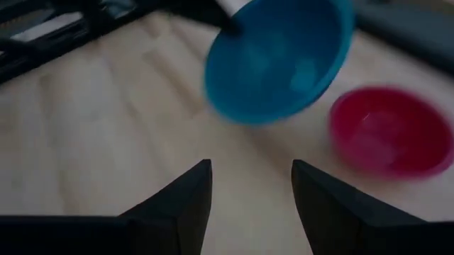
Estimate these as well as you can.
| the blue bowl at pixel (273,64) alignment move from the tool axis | Right by 3.8 cm, up by 3.3 cm |
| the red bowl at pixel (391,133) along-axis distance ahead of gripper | 14.8 cm |
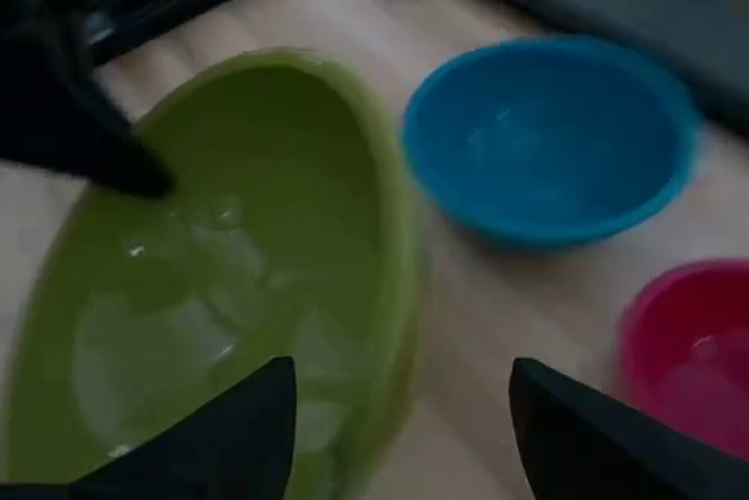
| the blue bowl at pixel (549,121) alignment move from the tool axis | Right by 11.9 cm, up by 4.0 cm |
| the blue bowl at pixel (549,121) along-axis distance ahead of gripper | 25.4 cm |
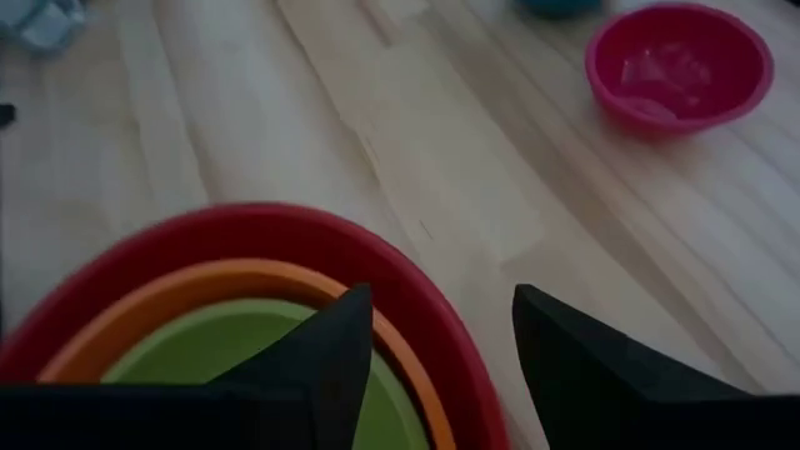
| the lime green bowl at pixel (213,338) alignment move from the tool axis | Left by 11.5 cm, down by 8.0 cm |
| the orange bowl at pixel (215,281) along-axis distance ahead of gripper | 9.8 cm |
